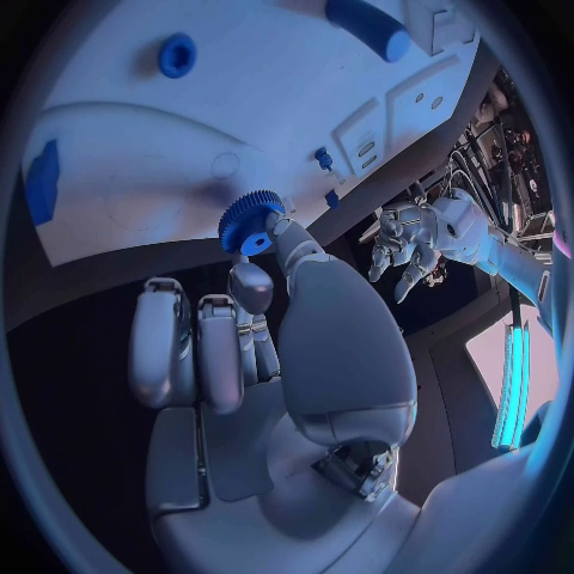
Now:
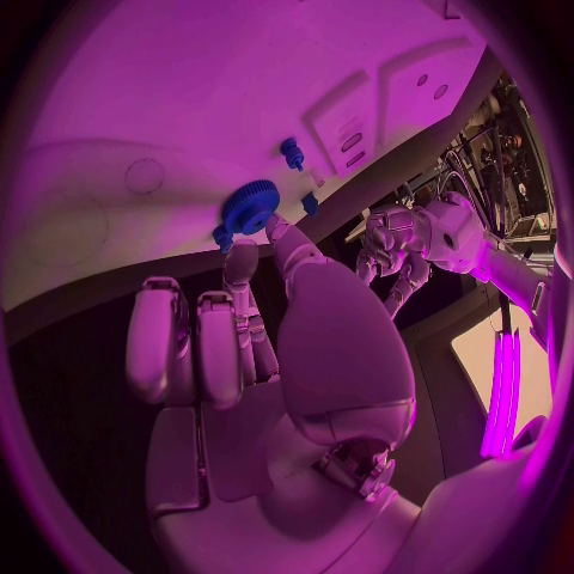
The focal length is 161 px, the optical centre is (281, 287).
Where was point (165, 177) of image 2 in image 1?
[238, 168]
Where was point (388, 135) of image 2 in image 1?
[395, 142]
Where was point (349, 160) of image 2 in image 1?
[364, 163]
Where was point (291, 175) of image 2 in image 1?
[319, 175]
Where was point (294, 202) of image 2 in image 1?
[318, 198]
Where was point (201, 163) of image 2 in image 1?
[263, 161]
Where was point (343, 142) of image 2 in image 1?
[360, 149]
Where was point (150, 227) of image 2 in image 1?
[214, 207]
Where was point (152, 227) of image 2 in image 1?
[216, 207]
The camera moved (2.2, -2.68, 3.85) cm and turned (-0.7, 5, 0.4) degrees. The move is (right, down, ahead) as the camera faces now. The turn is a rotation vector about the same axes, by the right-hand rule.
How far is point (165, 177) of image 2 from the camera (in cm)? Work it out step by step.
Match in image 1: (238, 168)
Lens distortion: too large to triangulate
Depth ≈ 7.1 cm
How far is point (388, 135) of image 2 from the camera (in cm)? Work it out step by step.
Match in image 1: (395, 142)
Lens distortion: too large to triangulate
Depth ≈ 13.3 cm
